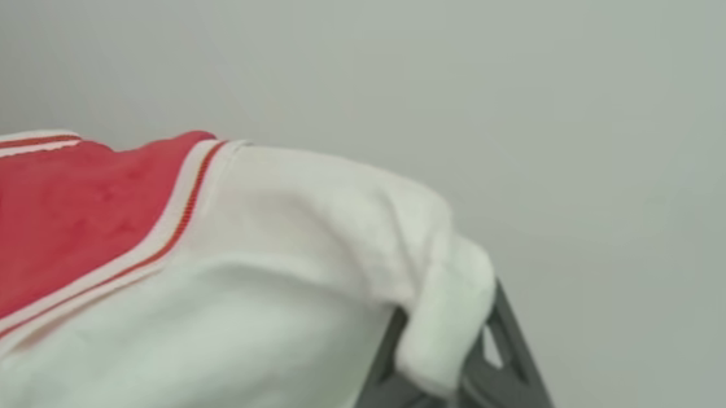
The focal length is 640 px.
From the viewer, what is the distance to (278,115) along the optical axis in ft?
1.173

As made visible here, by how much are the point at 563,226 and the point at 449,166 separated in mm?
75

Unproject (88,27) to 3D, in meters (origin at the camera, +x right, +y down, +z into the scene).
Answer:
(-0.145, -0.094, 0.366)

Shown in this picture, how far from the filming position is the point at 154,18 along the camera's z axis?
13.97 inches

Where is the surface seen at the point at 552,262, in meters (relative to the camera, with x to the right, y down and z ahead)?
(0.112, 0.034, 0.362)

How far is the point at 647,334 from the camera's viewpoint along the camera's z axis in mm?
363

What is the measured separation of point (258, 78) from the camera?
35.3 centimetres

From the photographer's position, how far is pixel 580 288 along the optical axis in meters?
0.364

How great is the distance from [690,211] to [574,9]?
0.128 metres

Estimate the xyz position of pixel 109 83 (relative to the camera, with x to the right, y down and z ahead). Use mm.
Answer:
(-138, -66, 375)

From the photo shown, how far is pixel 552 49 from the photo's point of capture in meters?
0.334

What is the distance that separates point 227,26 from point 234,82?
28mm

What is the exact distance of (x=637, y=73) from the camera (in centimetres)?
32.3

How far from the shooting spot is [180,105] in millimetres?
369

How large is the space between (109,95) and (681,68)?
310mm

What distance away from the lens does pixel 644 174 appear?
0.337 meters
